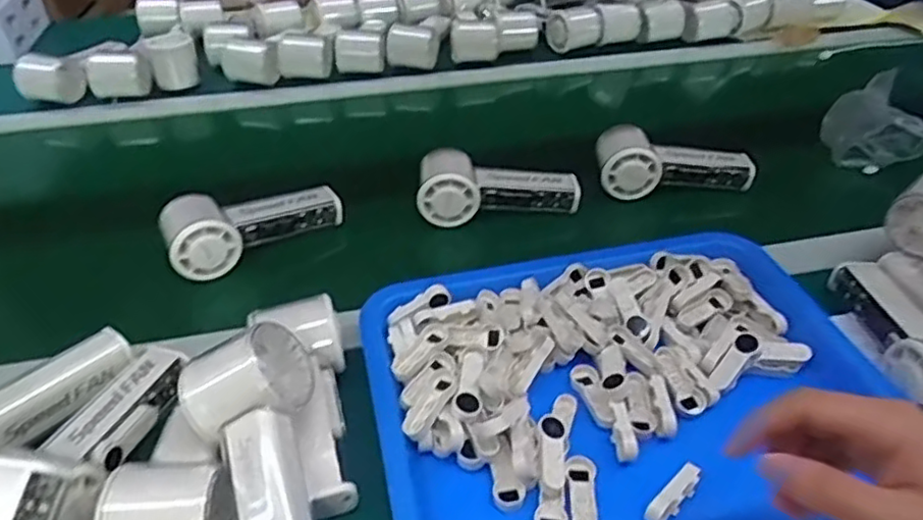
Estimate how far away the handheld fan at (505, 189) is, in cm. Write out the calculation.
Edge pixels: (418, 187), (580, 187)
Physical span: about 15.3 cm
Span in the image = 580 - 418 = 162 px
Focal length: about 660 px
Distance from the camera = focal length * physical span / span in the image = 660 * 15.3 / 162 = 62.3 cm
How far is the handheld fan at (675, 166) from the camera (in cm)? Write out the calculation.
Edge pixels: (599, 178), (755, 165)
Physical span: about 15.6 cm
Span in the image = sqrt((755 - 599)^2 + (178 - 165)^2) = 157 px
Distance from the camera = focal length * physical span / span in the image = 660 * 15.6 / 157 = 65.6 cm
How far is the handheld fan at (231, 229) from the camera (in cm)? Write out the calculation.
Edge pixels: (160, 233), (342, 221)
Physical span: about 16.3 cm
Span in the image = sqrt((342 - 160)^2 + (233 - 221)^2) = 182 px
Distance from the camera = focal length * physical span / span in the image = 660 * 16.3 / 182 = 59.1 cm
